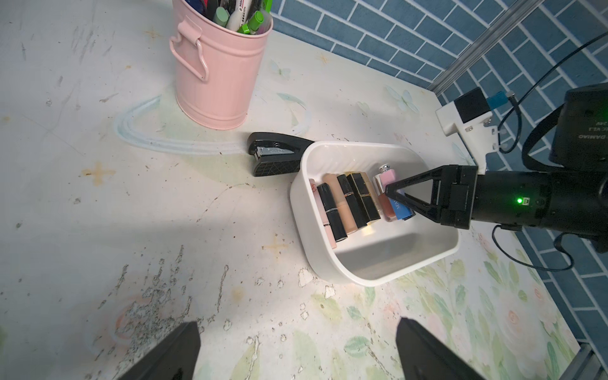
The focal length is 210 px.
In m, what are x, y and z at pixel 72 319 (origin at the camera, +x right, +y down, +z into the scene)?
(-0.168, 0.080, 0.158)

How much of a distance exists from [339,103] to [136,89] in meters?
0.335

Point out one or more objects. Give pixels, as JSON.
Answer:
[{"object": "motor housing", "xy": [589, 125]}]

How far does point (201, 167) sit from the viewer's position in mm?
248

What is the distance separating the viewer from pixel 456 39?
58.9 cm

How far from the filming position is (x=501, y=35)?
0.579 m

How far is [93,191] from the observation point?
19.5 cm

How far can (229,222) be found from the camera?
23.6cm

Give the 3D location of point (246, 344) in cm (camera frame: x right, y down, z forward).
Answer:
(-4.7, 12.2, 19.8)

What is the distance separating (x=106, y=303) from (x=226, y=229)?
0.360 feet

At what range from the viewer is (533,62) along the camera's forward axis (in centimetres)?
53.7

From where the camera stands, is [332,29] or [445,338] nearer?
[445,338]

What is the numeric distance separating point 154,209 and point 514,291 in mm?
644

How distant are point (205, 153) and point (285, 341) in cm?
21.5

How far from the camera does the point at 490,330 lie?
352 millimetres

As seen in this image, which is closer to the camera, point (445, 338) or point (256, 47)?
point (256, 47)

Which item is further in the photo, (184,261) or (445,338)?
(445,338)

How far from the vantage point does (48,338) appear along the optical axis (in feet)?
0.489
